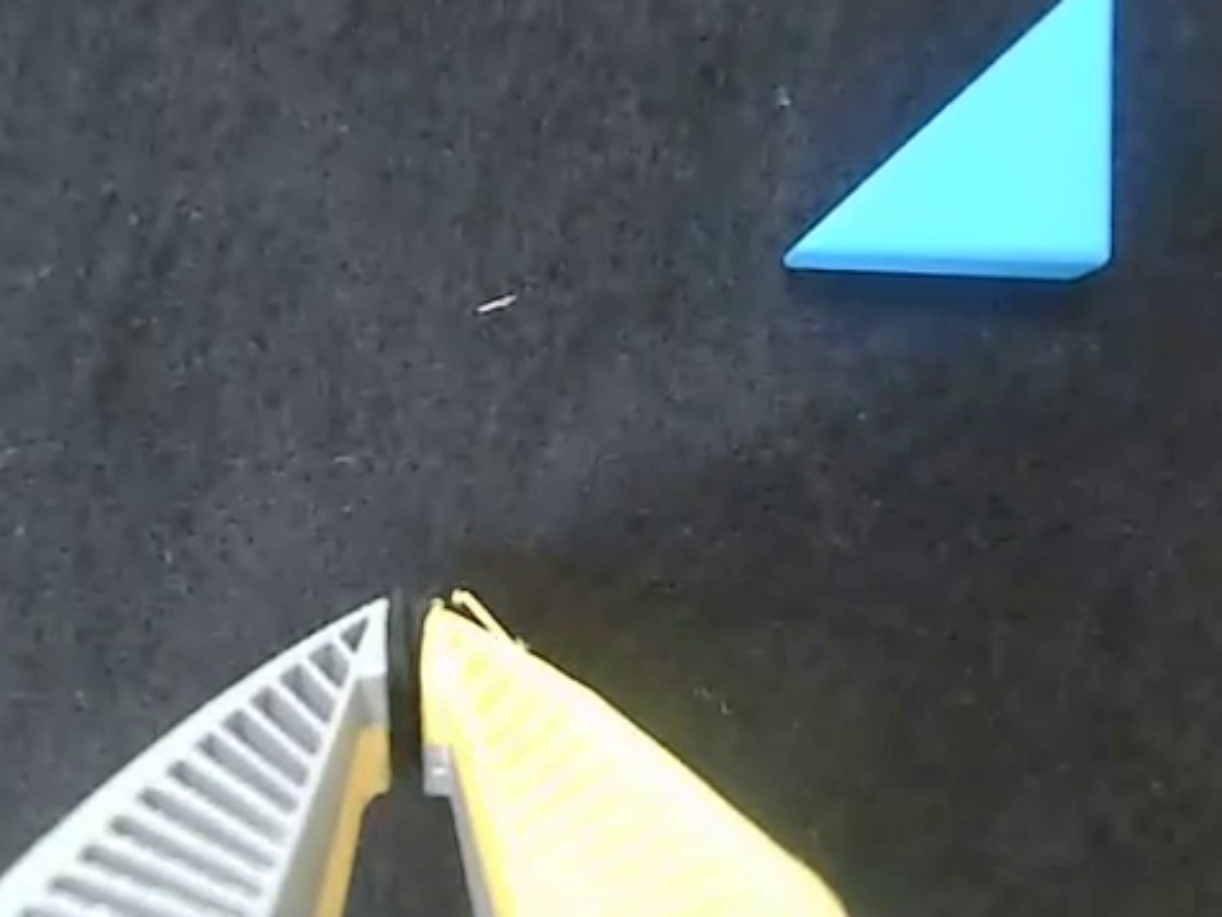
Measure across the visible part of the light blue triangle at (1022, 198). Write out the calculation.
Real span ≈ 2.4 cm
Endpoints: (939, 108), (1090, 273)
Apparent span = √((1090 - 939)² + (273 - 108)²) = 224 px
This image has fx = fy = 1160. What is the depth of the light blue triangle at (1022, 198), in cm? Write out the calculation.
Depth = focal length × real span / apparent span = 1160 × 2.4 / 224 = 12.4 cm
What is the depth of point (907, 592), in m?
0.136
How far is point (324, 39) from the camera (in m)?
0.135
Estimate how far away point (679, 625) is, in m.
0.135
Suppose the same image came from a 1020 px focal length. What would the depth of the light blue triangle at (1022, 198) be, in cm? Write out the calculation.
Depth = focal length × real span / apparent span = 1020 × 2.4 / 224 = 10.9 cm
